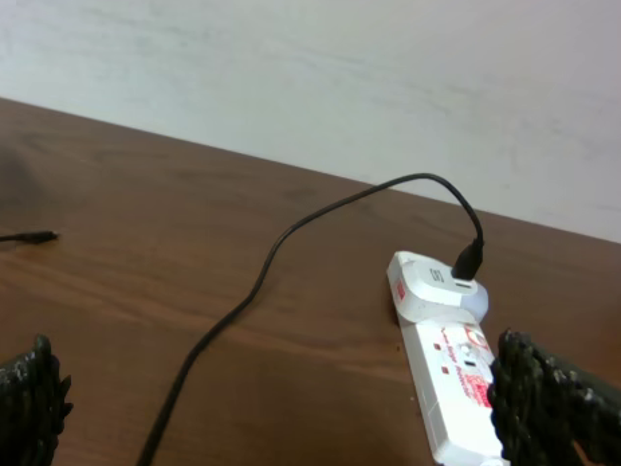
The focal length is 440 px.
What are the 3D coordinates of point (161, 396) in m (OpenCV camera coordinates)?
(-0.094, 0.103, 0.266)

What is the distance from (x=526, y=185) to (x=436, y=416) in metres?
0.451

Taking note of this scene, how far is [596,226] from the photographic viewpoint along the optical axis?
0.669 meters

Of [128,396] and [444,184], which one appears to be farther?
[444,184]

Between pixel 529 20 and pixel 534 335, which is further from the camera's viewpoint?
pixel 529 20

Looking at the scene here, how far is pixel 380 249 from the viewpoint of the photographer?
1.573 feet

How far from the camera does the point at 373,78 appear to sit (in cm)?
56.0

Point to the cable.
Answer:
[251,297]

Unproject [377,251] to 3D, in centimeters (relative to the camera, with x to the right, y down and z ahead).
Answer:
(7.0, 2.0, 47.3)

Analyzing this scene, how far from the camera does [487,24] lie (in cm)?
53.3

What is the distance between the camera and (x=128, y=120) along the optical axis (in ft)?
1.910

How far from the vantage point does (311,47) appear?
0.539 meters

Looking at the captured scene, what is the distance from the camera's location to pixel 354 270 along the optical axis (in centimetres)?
43.4

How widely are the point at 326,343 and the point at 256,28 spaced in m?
0.392

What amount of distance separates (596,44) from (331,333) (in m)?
0.486

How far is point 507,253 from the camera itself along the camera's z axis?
0.537m

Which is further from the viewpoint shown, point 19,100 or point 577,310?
point 19,100

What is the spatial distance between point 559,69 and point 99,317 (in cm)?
58.9
